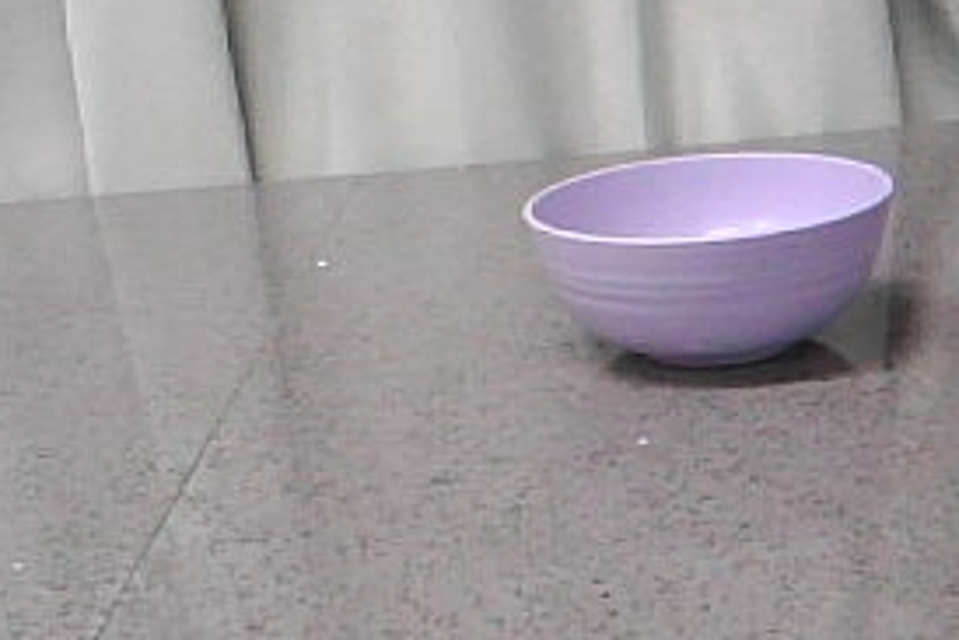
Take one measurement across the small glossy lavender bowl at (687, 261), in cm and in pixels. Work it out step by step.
Real size ≈ 11.4 cm
Edge pixels: (547, 270), (876, 249)
Size in the image = √((876 − 547)² + (270 − 249)²) = 330 px
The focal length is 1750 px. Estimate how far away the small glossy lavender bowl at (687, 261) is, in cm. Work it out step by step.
Depth = focal length × real size ÷ size in the image = 1750 × 11.4 ÷ 330 = 60.5 cm
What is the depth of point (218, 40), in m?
1.000
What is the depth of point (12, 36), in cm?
101.3
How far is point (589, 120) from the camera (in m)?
1.034
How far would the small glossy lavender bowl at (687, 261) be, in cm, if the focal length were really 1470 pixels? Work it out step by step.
Depth = focal length × real size ÷ size in the image = 1470 × 11.4 ÷ 330 = 50.8 cm
